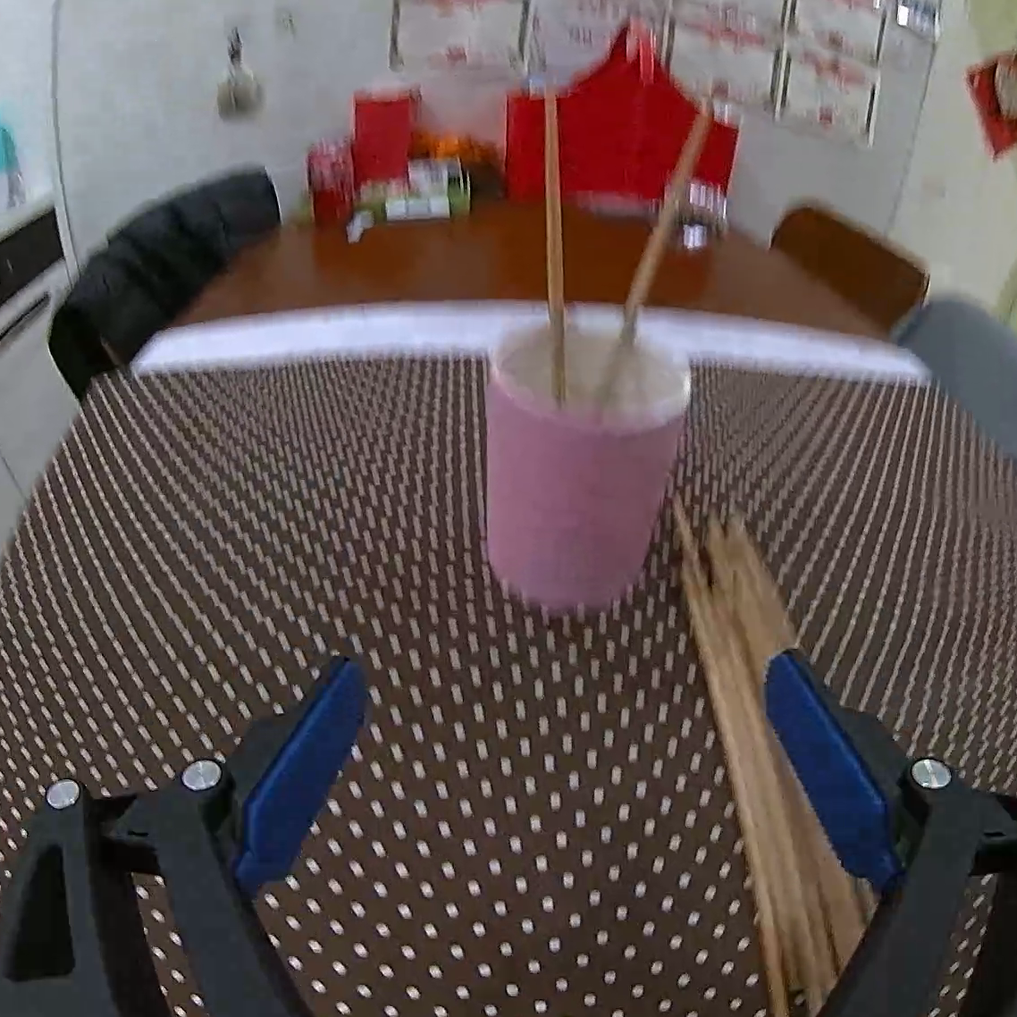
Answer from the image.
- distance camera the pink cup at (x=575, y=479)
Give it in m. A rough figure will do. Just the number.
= 0.20
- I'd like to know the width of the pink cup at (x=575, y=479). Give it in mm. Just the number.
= 74
